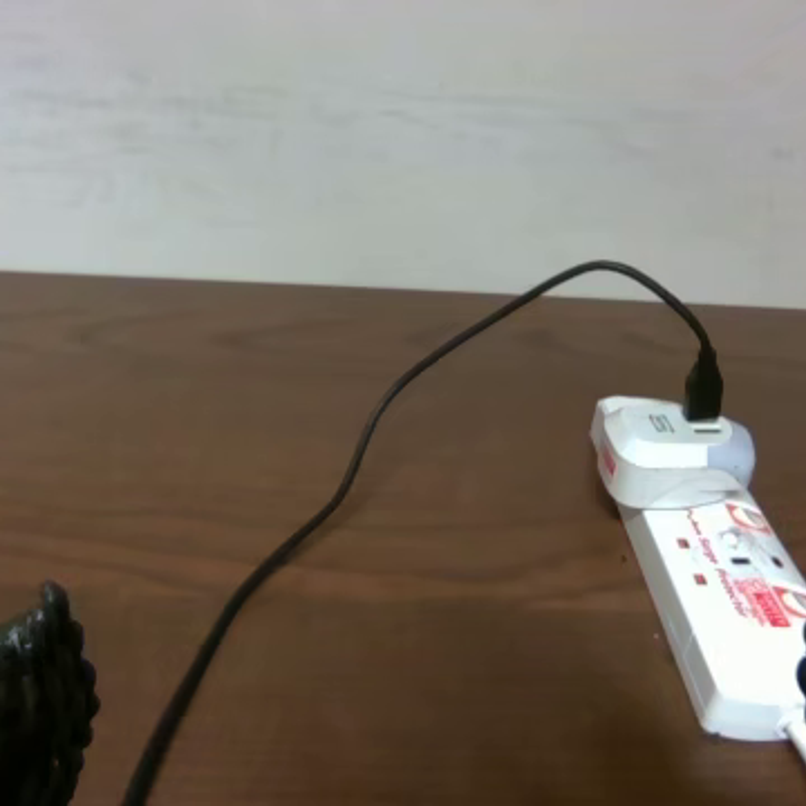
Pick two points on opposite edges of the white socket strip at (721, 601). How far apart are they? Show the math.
Physical size ≈ 6.7 cm
Endpoints: (660, 625), (800, 571)
Size in pixels = √((800 - 660)² + (625 - 571)²) = 150 px
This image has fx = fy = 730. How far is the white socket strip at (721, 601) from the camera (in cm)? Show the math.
Distance = focal length × physical size / size in pixels = 730 × 6.7 / 150 = 32.6 cm
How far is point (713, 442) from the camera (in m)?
0.34
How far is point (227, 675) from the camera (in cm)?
28.5
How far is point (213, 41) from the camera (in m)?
0.52
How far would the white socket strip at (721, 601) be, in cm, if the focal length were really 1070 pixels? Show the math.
Distance = focal length × physical size / size in pixels = 1070 × 6.7 / 150 = 47.8 cm
